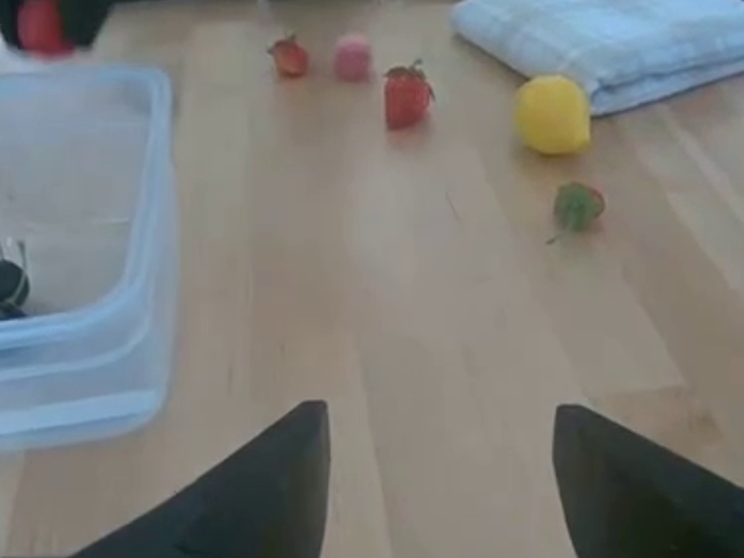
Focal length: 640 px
Keeping the smaller dark ball located at (0, 283) where it is, which way must the strawberry located at (410, 93) be moved to reach it, right or left?
left
Looking at this image, if the gripper moves 64 cm forward, will the fingertips stop short of the strawberry located at (410, 93)? Yes or no?
no
In the frame, is the strawberry located at (410, 93) to the right or to the left of the cloth located at (644, 42)?
left
Down or up in the picture: which way must the smaller dark ball located at (0, 283) go to end up at the cloth located at (644, 42)?
up
